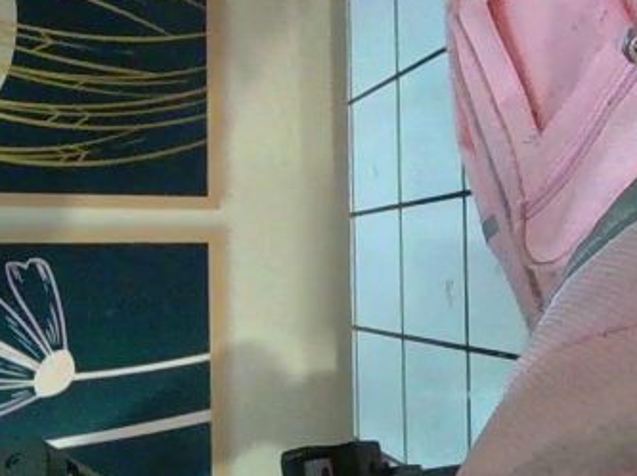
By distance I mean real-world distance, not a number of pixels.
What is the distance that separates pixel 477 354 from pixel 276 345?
0.308 metres

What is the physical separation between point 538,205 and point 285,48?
53.5cm

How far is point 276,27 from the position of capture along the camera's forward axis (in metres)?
0.752

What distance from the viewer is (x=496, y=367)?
0.447 meters

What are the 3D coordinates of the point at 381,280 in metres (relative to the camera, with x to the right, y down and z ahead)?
(0.052, 0.034, 0.615)

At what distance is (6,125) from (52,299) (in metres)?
0.153

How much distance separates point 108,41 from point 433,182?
353 millimetres

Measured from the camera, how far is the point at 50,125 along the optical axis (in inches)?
27.16

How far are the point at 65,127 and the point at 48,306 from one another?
15.8 cm

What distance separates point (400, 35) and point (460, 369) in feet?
0.846

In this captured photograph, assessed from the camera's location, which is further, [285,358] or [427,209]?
[285,358]

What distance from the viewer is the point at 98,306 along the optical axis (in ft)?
2.284

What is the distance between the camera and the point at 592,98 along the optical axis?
228mm

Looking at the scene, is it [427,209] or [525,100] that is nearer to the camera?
[525,100]

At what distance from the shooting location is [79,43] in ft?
2.296

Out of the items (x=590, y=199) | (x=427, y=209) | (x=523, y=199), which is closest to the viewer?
(x=590, y=199)

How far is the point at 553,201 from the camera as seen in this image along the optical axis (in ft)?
0.819

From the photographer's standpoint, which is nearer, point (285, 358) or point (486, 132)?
point (486, 132)

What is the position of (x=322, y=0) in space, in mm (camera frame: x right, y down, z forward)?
(5, -237, 764)

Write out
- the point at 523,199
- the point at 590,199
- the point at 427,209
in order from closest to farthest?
the point at 590,199 → the point at 523,199 → the point at 427,209

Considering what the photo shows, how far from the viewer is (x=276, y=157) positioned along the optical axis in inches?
29.44

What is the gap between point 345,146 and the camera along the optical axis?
69.1 centimetres

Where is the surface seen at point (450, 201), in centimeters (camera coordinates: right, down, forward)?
(8.9, -2.4, 50.3)
